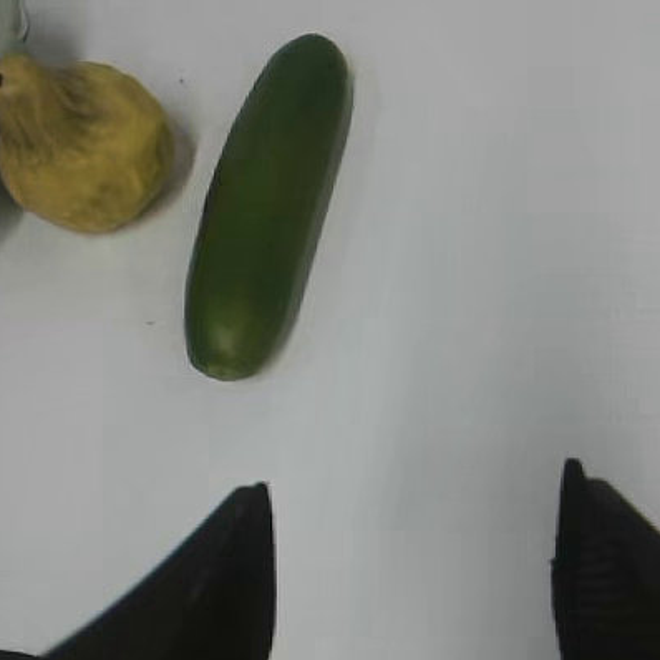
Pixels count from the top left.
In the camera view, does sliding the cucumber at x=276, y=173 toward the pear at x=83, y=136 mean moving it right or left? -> left
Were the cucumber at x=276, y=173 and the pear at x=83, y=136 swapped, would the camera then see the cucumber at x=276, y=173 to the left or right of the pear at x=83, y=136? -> left
